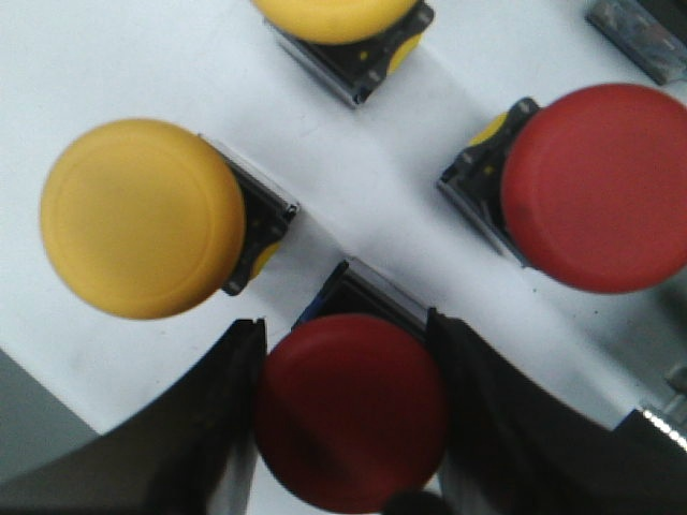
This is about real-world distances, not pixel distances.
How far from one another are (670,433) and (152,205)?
111 millimetres

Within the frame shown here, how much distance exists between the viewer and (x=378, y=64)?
0.425 ft

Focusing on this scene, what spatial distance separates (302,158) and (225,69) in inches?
1.46

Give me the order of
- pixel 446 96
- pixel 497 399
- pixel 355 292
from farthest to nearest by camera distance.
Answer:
1. pixel 446 96
2. pixel 355 292
3. pixel 497 399

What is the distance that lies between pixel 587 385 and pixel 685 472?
11.5 cm

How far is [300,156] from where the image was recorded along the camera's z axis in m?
0.170

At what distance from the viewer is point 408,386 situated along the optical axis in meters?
0.100

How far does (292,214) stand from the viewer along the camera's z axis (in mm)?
150

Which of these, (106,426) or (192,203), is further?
(106,426)

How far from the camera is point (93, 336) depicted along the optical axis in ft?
0.579

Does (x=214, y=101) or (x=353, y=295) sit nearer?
(x=353, y=295)

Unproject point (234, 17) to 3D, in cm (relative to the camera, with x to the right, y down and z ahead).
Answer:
(-3.5, -6.8, 16.7)

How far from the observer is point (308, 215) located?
0.171 metres

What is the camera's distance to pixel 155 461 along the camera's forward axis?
0.065 meters

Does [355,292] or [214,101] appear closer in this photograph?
[355,292]

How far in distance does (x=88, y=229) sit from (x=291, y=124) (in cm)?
8.5

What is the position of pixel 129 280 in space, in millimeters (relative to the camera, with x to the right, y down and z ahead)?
(-40, 9, 98)

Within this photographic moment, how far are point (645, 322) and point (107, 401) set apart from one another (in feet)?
0.584

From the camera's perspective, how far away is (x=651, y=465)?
67mm

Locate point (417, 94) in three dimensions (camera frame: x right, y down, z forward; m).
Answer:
(0.023, -0.044, 0.167)

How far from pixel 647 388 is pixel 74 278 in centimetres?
17.1

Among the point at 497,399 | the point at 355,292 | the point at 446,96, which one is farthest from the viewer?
the point at 446,96

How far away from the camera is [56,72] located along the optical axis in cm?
17.0
